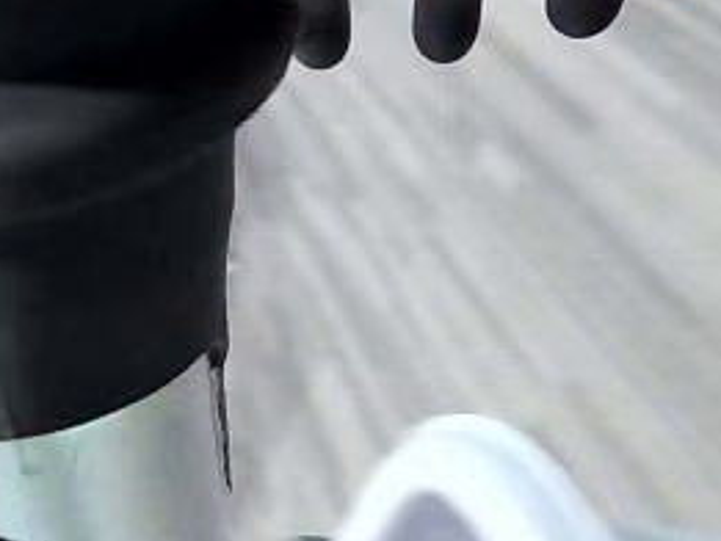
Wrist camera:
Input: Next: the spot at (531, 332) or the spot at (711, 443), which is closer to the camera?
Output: Of the spot at (531, 332) and the spot at (711, 443), the one in front from the camera's view is the spot at (711, 443).
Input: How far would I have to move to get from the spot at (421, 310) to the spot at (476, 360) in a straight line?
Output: A string stretched from the spot at (421, 310) to the spot at (476, 360) would measure 12 cm.
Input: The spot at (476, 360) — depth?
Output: The spot at (476, 360) is at a depth of 101 cm.
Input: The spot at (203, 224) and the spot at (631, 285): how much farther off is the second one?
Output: From the viewpoint, the spot at (631, 285) is farther than the spot at (203, 224) by approximately 78 cm.
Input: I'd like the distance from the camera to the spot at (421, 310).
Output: The z-distance from the camera to the spot at (421, 310) is 110 cm.
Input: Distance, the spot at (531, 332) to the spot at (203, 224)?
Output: In the real scene, the spot at (531, 332) and the spot at (203, 224) are separated by 90 cm, point to point.
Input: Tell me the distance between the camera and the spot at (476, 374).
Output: From where the picture was taken, the spot at (476, 374) is about 101 cm away.
